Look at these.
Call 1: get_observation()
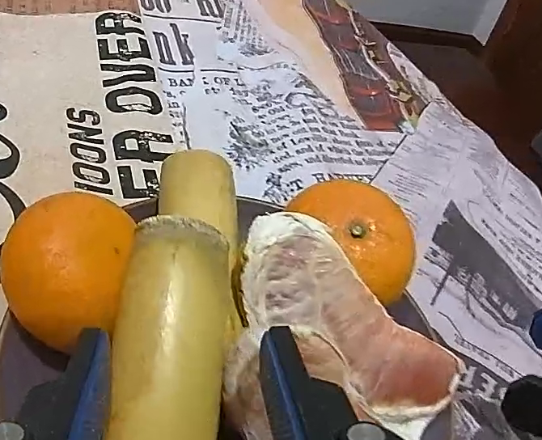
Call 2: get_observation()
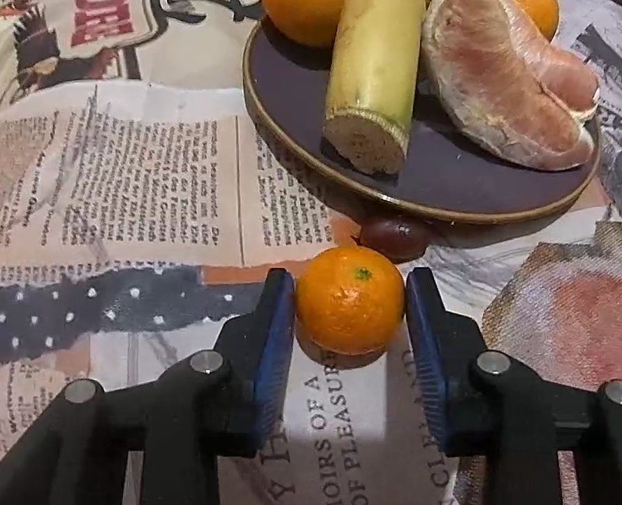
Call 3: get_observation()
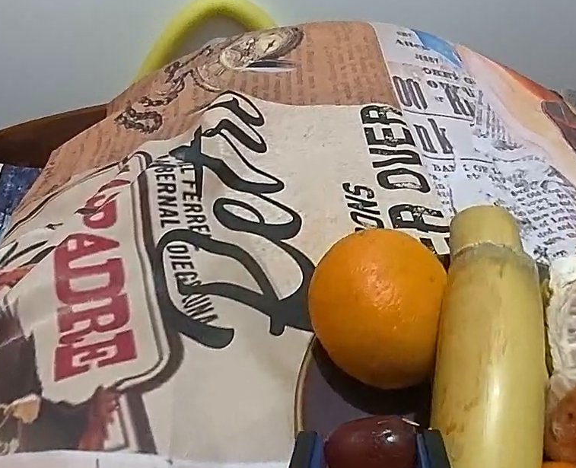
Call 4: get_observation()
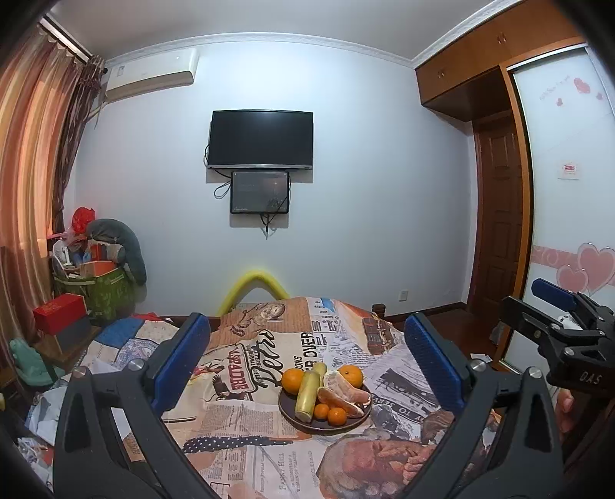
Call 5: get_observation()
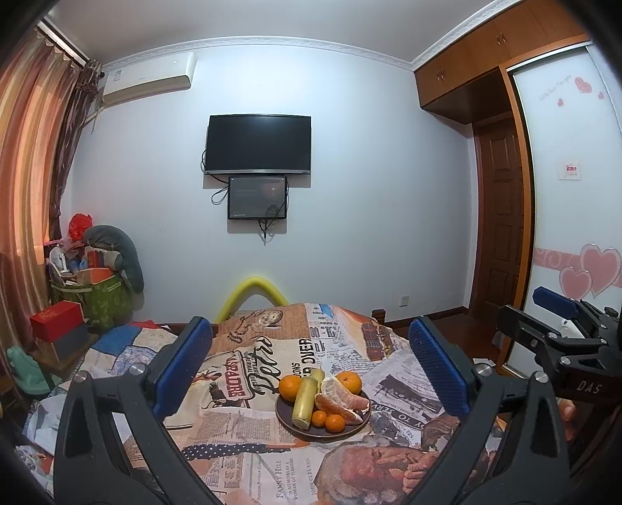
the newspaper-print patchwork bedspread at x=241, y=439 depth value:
30.7 centimeters
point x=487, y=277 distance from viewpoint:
185.9 centimeters
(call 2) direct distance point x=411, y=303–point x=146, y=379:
8.5 centimeters
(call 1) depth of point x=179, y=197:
21.1 centimeters
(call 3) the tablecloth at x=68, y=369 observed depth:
17.9 centimeters
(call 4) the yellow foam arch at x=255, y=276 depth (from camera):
163.7 centimeters
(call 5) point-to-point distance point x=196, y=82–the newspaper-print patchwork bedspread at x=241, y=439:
208.6 centimeters
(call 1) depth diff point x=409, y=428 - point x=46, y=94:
-10.9 centimeters
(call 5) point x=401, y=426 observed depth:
34.2 centimeters
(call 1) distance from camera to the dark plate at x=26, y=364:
16.7 centimeters
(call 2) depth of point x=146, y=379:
12.8 centimeters
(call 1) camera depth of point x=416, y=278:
27.1 centimeters
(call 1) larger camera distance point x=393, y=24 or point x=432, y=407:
Point x=393, y=24
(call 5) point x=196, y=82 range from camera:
135.5 centimeters
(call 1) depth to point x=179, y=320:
14.4 centimeters
